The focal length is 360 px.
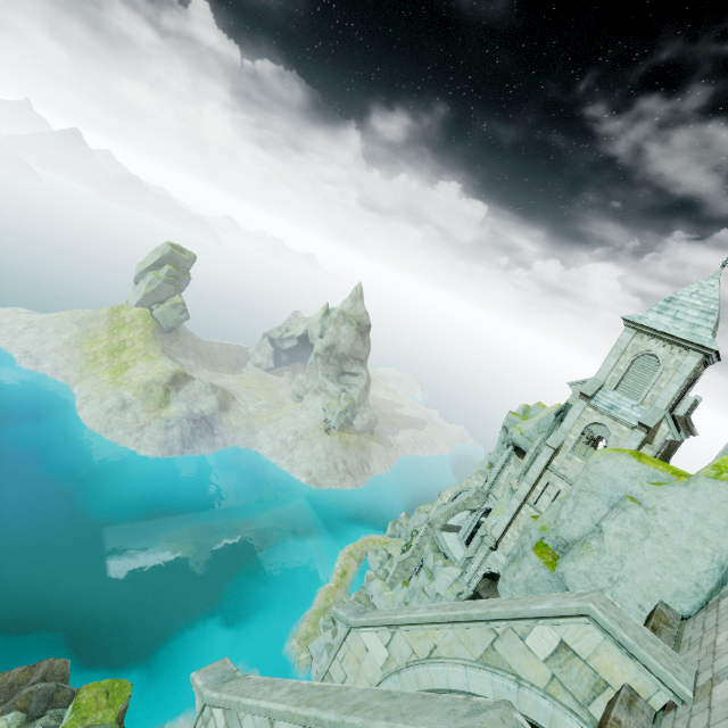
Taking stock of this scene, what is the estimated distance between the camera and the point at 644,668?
6.09 metres

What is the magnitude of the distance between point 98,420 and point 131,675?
35.9 m

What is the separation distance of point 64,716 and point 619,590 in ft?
123

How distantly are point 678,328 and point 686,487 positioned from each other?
21503 millimetres

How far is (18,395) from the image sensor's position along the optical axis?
58.4 meters

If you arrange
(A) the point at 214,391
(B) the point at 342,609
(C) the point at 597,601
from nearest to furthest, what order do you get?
(C) the point at 597,601 → (B) the point at 342,609 → (A) the point at 214,391

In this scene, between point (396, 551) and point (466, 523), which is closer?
point (466, 523)

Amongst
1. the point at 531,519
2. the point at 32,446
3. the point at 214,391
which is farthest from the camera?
the point at 214,391

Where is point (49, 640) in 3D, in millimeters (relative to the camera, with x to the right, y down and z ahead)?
(-28730, 25301, 33250)

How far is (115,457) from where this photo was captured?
5322cm

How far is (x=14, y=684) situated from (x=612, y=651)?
4109 centimetres

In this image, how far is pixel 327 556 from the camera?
51.9 meters

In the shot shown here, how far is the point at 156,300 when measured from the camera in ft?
246

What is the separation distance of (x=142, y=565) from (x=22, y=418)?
31.9m

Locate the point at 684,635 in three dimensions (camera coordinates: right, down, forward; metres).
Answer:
(7.18, 6.08, 8.16)

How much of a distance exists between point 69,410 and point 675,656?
73734 mm

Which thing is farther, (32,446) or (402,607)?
(32,446)

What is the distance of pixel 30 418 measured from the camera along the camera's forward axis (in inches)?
2243

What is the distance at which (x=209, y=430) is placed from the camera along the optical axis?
63125 mm

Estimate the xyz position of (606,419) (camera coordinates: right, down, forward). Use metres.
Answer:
(17.98, 4.09, 26.95)

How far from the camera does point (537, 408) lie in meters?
41.4

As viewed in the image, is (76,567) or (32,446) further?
(32,446)

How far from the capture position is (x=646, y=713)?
19.0ft
